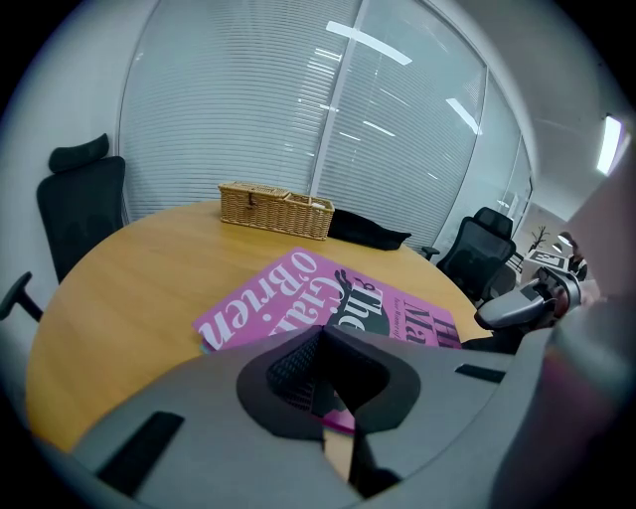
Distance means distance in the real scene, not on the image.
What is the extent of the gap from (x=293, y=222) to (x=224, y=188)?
0.632 ft

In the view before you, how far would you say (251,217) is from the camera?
0.351 meters

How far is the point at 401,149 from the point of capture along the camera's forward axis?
0.626 m

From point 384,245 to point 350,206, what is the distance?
1.224 feet

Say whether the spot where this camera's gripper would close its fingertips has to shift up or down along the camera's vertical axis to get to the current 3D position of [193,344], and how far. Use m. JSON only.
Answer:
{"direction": "down", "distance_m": 0.040}

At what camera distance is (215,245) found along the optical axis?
0.265 m

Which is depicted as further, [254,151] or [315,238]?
[254,151]

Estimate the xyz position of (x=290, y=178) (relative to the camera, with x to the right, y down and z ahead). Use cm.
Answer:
(-12.7, -33.1, 61.2)

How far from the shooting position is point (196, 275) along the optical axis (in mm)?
188

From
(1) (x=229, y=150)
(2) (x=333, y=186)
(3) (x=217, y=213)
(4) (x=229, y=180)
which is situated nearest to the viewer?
(3) (x=217, y=213)

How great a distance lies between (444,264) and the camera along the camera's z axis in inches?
42.85

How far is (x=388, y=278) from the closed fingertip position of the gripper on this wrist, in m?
0.250

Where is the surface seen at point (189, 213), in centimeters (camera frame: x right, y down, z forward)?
(-38.7, -12.0, 35.4)

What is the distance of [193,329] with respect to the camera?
0.411ft

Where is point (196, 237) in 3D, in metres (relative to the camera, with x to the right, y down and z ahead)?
(-0.266, -0.036, 0.269)

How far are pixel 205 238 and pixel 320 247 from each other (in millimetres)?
263

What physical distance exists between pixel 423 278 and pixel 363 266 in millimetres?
189

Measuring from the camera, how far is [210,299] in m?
0.165

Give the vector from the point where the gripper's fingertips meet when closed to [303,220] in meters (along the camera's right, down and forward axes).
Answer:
(-0.048, -0.136, 0.254)

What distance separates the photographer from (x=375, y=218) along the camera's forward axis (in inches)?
32.30

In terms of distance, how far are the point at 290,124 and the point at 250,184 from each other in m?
0.338

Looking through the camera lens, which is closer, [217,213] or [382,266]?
[382,266]

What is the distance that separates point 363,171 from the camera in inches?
26.13

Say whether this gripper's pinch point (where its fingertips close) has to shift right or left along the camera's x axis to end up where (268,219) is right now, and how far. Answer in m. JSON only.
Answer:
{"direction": "left", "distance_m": 0.134}

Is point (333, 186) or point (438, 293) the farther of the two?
point (333, 186)

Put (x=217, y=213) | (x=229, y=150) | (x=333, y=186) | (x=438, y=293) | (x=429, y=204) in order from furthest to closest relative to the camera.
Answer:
1. (x=429, y=204)
2. (x=333, y=186)
3. (x=229, y=150)
4. (x=217, y=213)
5. (x=438, y=293)

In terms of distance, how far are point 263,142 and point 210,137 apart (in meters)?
0.226
